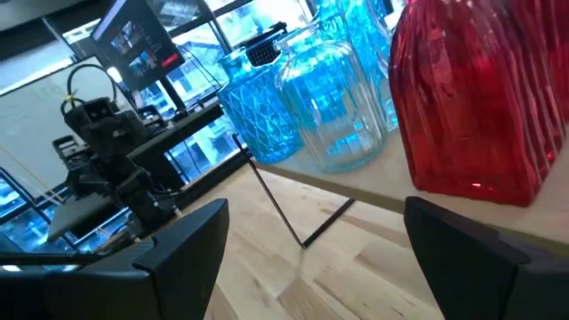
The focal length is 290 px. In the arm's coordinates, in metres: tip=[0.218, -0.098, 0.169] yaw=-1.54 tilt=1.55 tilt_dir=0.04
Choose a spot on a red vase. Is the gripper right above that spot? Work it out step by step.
Red vase: pixel (484, 98)
Going straight down, the gripper lands: below the picture
Offset right in the picture ≈ 0.073 m
Offset up in the picture ≈ 0.014 m
Picture right, in the arm's axes = (cos(yaw), sin(yaw)) = (cos(-1.54), sin(-1.54)) = (0.031, -1.000)
Picture up, in the arm's axes = (-sin(yaw), cos(yaw)) = (1.000, 0.031)
Move = offset right × picture right + offset up × picture up = 0.073 × (0.031, -1.000) + 0.014 × (1.000, 0.031) = (0.016, -0.073) m
Goal = tip + move = (0.218, -0.098) + (0.016, -0.073) = (0.234, -0.171) m
Distance to move = √(0.016² + (-0.073)²) = 0.075 m
Lined up (within 0.02 m)? 0.075 ≥ 0.02, so no
